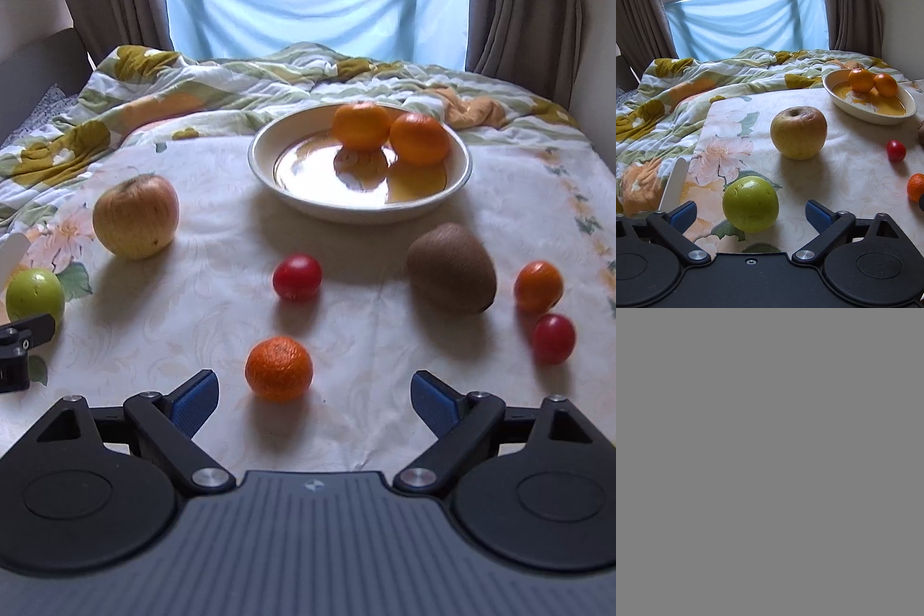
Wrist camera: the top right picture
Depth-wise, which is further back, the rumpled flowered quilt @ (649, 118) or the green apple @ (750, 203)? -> The rumpled flowered quilt
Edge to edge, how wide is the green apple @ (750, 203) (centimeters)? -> 5.1 centimetres
